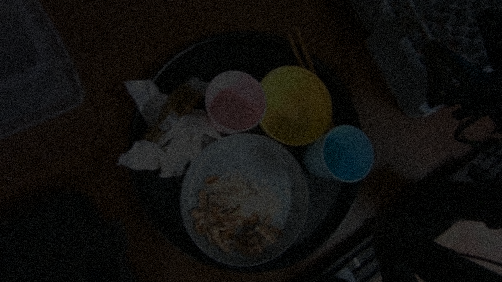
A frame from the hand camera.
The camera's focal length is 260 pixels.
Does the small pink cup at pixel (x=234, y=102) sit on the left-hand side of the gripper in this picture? yes
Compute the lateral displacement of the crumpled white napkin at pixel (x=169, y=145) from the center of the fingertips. 0.104 meters left
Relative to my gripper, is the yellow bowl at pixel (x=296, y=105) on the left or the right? right
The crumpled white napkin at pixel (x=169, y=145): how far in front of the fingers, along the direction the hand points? 0.219 meters
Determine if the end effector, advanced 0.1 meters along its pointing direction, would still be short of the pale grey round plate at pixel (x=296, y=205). yes
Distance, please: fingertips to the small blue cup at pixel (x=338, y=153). 0.333 meters
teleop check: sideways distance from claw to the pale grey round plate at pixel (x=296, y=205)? 0.070 meters right
